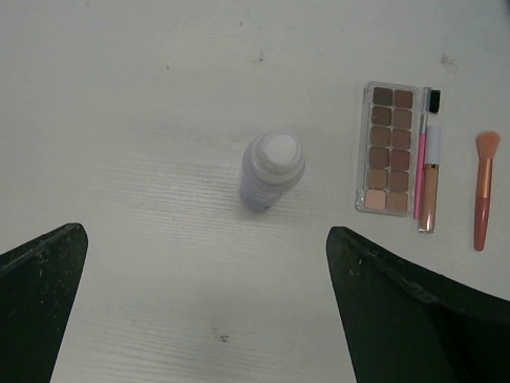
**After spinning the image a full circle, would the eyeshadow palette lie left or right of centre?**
Right

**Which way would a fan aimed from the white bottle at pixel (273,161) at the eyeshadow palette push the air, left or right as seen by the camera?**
Right

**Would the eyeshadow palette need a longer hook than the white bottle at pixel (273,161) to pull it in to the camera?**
Yes

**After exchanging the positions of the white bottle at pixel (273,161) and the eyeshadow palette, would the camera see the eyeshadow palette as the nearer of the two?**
Yes

